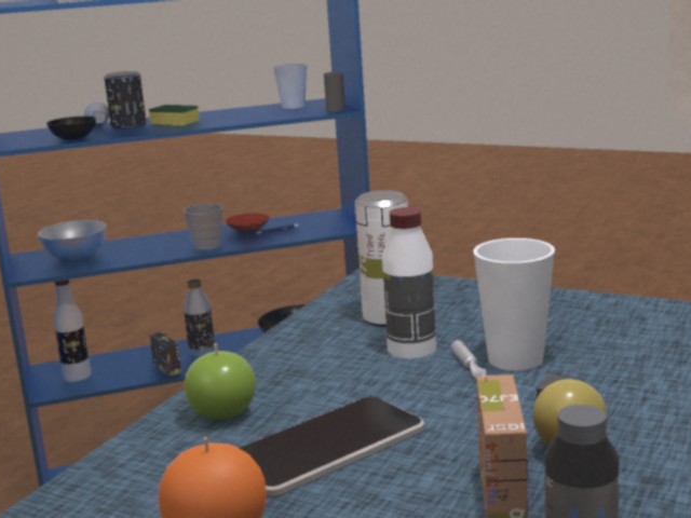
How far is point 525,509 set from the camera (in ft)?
2.268

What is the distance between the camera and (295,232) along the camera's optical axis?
2283 millimetres

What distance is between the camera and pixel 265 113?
2217mm

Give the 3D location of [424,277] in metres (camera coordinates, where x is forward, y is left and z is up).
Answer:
(0.963, -0.074, -0.018)

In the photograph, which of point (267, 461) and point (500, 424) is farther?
point (267, 461)

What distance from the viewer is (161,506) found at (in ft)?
2.247

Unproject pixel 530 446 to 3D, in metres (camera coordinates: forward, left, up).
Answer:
(0.804, -0.145, -0.147)

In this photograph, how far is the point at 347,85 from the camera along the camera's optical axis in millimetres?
2245

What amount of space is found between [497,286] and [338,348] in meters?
0.189

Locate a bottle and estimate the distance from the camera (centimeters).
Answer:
[581, 466], 63.2 centimeters

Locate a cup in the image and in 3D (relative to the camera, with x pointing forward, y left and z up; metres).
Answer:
[514, 299], at (0.910, -0.150, -0.036)

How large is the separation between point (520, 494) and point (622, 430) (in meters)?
0.168

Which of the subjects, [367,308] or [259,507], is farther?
[367,308]

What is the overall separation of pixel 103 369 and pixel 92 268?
0.282 meters

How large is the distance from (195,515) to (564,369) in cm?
40.3

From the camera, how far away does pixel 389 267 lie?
37.90 inches

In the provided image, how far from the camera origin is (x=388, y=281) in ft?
3.180

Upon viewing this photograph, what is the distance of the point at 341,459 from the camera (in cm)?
79.0

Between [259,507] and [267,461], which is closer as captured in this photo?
[259,507]
